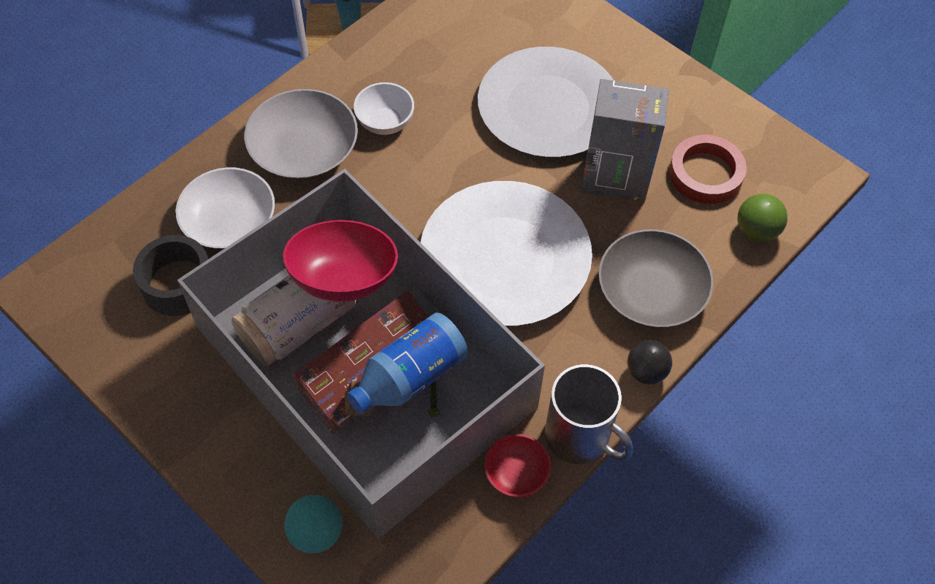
- Is the distance from the camera to the ball located at (649, 362) smaller than the distance from the camera to the surface at (611, 467)? Answer in JSON.
- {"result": true}
- How far back from the lens is the bottle located at (410, 364) (m)? Answer in JSON.
- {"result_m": 1.3}
- What is the distance between the camera and the bolt located at (433, 398) (m)? Answer in JSON.
- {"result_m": 1.4}
- What depth does the camera see the surface at (304, 403) at (m)? Answer in JSON.
- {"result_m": 1.4}
